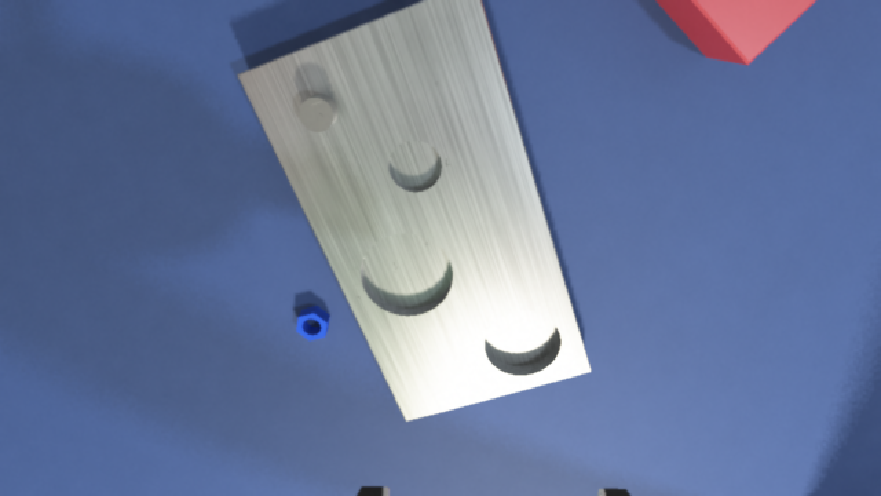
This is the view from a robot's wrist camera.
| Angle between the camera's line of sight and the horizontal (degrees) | 66° |
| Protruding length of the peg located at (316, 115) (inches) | 0.3 in |
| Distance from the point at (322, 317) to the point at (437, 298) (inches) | 2.0 in |
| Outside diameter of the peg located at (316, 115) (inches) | 0.5 in |
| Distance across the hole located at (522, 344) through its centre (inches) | 1.3 in |
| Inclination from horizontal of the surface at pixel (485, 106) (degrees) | 0° |
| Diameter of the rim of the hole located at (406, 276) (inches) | 1.5 in |
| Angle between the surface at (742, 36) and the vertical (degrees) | 90° |
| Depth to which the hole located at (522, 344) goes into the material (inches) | 0.3 in |
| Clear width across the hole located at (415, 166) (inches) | 0.8 in |
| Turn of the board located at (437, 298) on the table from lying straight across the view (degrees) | 70° |
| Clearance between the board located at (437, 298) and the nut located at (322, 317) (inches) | 0.6 in |
